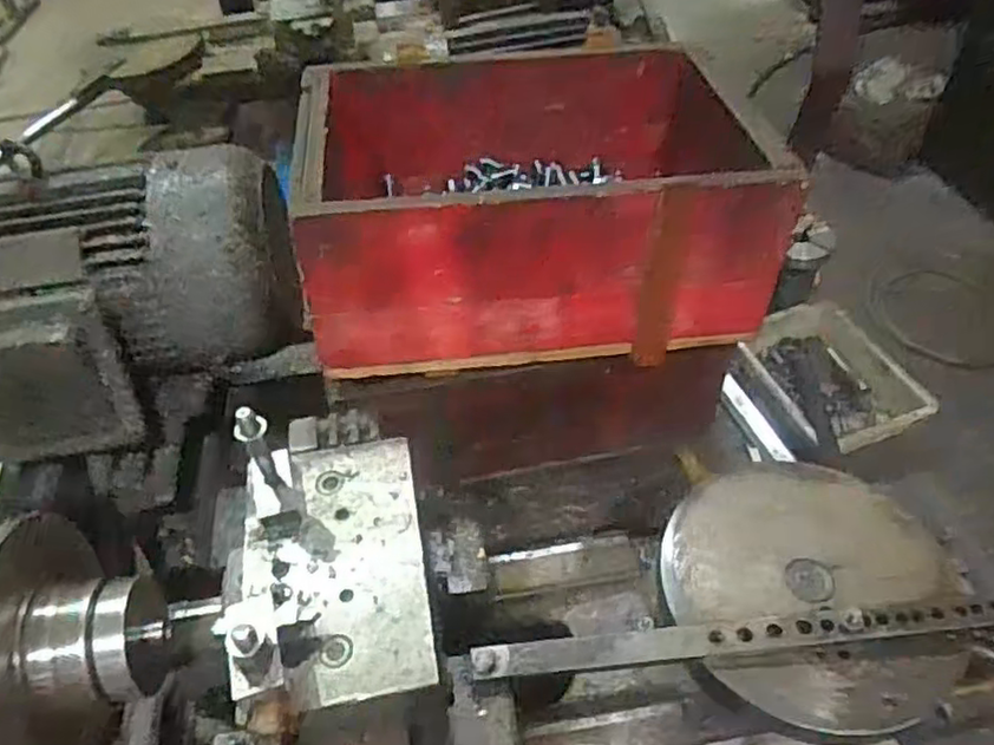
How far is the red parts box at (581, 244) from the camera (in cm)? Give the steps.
Edges: (291, 222), (803, 199)
True size ≈ 42.1 cm
Size in the image = √((803 − 291)² + (222 − 199)²) = 513 px
Focal length ≈ 770 px
Distance = focal length × true size ÷ size in the image = 770 × 42.1 ÷ 513 = 63.2 cm
